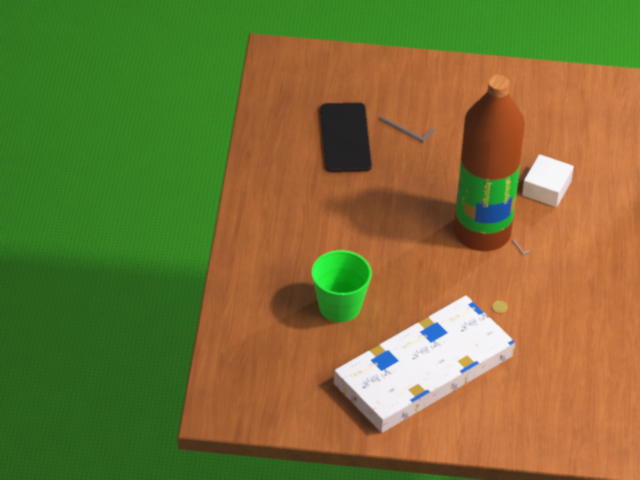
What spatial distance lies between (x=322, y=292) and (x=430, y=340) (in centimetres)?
17.1

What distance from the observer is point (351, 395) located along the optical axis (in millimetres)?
3690

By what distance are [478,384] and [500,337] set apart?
0.254 feet

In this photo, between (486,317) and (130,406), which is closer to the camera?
(486,317)

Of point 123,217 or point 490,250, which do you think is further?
point 123,217

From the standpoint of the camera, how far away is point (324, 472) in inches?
187.96

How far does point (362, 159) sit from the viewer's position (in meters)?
4.020

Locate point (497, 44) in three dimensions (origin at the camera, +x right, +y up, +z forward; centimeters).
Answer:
(38.3, 42.1, 557.5)

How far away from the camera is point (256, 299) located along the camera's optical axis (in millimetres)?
3828

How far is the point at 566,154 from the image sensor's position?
13.294ft

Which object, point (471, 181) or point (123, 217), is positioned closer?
point (471, 181)

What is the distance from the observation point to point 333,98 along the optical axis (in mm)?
4122

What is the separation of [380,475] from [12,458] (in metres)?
0.680

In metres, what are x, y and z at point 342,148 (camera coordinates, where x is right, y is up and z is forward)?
(0.035, 0.143, 4.035)

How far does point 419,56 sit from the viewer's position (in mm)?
4194

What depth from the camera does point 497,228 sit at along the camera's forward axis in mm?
3874

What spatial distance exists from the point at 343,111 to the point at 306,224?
0.245 metres
